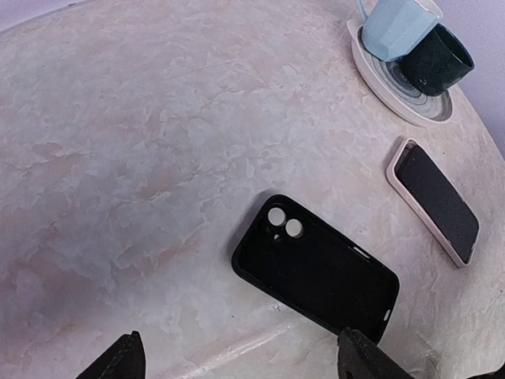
Which side edge, right or left, could the pink surround reach only after the longer sideways trip? Answer: left
Is a small rightward camera yaw a good way to centre the pink surround? Answer: yes
To look directly at the striped plate seen at (370, 72), should a person sharing the camera's viewpoint turn right or left? Answer: right
